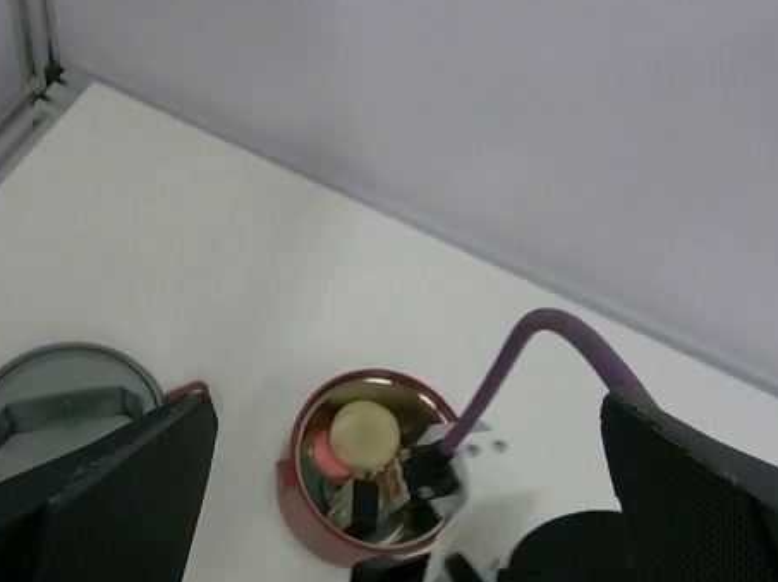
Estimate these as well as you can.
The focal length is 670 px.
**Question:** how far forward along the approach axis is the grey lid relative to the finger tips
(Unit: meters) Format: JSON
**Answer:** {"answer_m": 0.181}

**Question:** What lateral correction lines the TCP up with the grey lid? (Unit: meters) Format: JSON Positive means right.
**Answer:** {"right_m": -0.256}

